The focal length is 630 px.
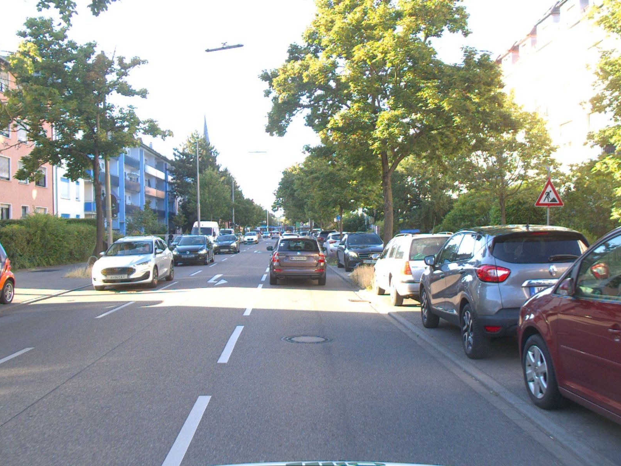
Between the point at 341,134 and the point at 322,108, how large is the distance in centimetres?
284

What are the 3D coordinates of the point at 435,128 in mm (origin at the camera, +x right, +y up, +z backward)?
(3610, 2886, -18172)

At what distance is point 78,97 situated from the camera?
24.3m

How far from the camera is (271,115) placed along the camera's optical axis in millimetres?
18891

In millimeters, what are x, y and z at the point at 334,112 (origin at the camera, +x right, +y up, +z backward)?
(745, 3572, -19551)

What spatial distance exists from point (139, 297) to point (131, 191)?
204 feet

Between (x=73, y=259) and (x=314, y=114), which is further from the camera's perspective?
(x=73, y=259)

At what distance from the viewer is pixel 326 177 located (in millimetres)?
31966

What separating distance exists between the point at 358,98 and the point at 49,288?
437 inches

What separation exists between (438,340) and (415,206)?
37.2 m

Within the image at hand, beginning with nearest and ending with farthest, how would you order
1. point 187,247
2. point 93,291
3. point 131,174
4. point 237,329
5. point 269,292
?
point 237,329 < point 269,292 < point 93,291 < point 187,247 < point 131,174

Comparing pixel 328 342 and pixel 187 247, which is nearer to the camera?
pixel 328 342

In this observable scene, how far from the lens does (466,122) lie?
1557cm

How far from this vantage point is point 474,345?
25.0 feet

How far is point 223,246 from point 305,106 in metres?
29.6

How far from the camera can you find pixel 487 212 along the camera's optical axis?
34483 millimetres

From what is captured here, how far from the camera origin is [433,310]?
10.0 m

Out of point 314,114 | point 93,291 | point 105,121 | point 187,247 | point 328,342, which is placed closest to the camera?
point 328,342

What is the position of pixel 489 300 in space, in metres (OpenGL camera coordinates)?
(2.11, -0.76, -7.41)

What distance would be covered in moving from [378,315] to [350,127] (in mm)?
8506

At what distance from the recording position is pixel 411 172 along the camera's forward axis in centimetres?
4043

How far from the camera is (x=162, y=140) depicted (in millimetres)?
26800

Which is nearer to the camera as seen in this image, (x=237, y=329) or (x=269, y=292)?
(x=237, y=329)
